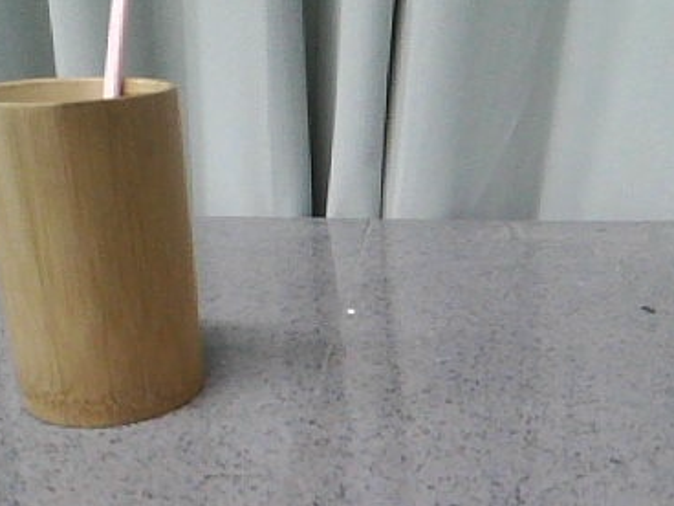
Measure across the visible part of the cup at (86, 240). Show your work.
Actual size: about 14.7 cm
Edges: (70, 79), (106, 423)
Size in pixels = sqrt((106 - 70)^2 + (423 - 79)^2) = 346 px
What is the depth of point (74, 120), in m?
0.318
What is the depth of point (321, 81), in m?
0.661
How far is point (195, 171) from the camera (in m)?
0.697
